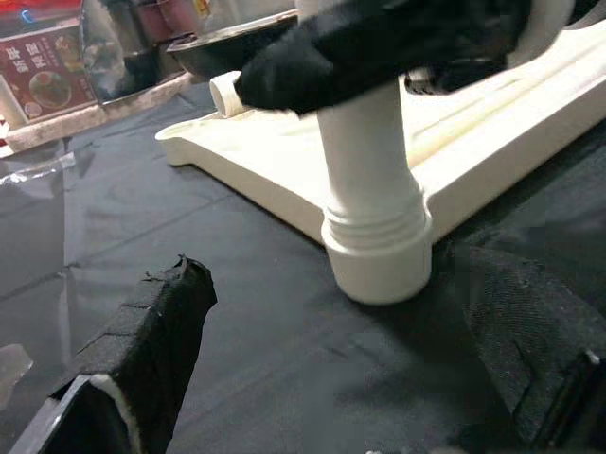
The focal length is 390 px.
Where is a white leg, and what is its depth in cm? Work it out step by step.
Location: (377, 221)
Edge pixels: (326, 207), (417, 186)
Span in pixels = sqrt((417 - 326)^2 + (207 - 186)^2) = 93 px
Physical span: about 4.0 cm
Depth = focal length * physical span / span in pixels = 390 * 4.0 / 93 = 16.8 cm
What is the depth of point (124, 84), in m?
1.003
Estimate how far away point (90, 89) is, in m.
0.983
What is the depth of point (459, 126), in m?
0.280
